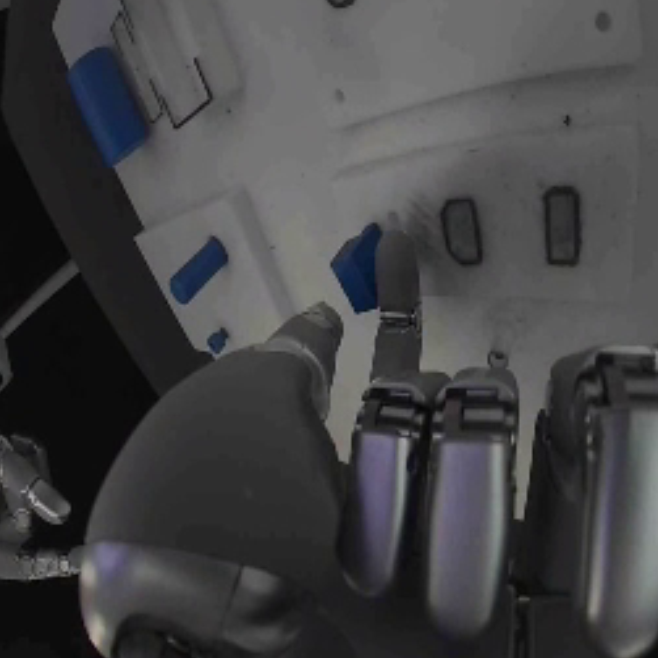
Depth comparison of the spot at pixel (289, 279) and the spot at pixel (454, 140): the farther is the spot at pixel (289, 279).
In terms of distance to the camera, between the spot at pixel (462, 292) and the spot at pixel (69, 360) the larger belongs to the spot at pixel (69, 360).
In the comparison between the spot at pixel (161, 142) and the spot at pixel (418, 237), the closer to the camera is the spot at pixel (418, 237).
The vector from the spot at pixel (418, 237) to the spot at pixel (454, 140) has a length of 3.5cm.
